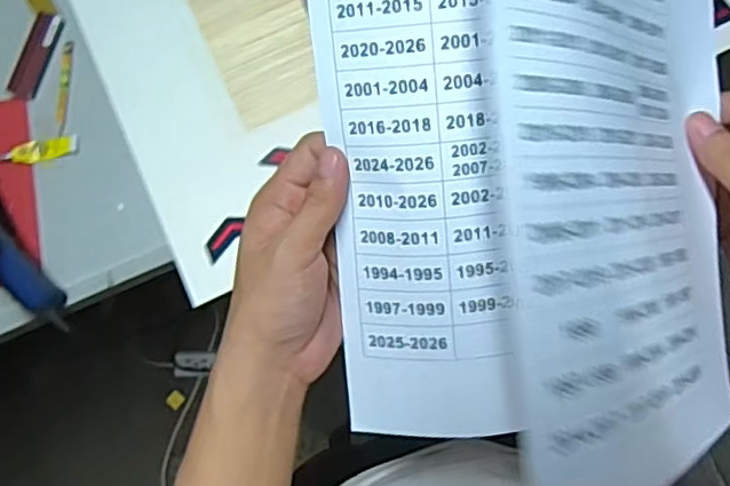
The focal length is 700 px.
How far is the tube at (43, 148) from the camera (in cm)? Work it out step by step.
Opposite edges: (0, 160), (77, 141)
Actual size parallel to the image plane: about 8.1 cm
Size in pixels = sqrt((77 - 0)^2 + (160 - 141)^2) = 79 px
Depth = focal length * actual size / size in pixels = 700 * 8.1 / 79 = 71.8 cm
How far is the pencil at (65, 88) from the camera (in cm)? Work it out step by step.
Opposite edges: (68, 41), (60, 136)
Actual size parallel to the image plane: about 10.0 cm
Size in pixels = sqrt((68 - 60)^2 + (136 - 41)^2) = 95 px
Depth = focal length * actual size / size in pixels = 700 * 10.0 / 95 = 73.7 cm
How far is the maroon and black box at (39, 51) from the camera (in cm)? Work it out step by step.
Opposite edges: (54, 13), (18, 99)
Actual size parallel to the image plane: about 9.8 cm
Size in pixels = sqrt((54 - 18)^2 + (99 - 13)^2) = 93 px
Depth = focal length * actual size / size in pixels = 700 * 9.8 / 93 = 73.8 cm
